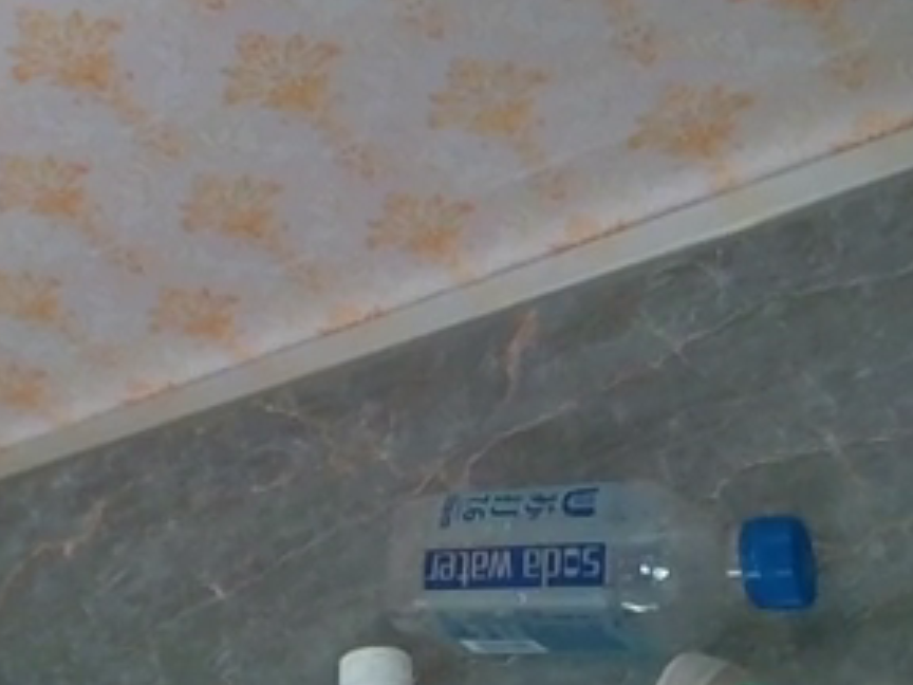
Centring the blue cap at (x=778, y=566) horizontally in the photo means moving it to the left.
Which way the blue-labelled bottle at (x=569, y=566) moves to reach the blue cap at (x=778, y=566), left or right in the image: right.
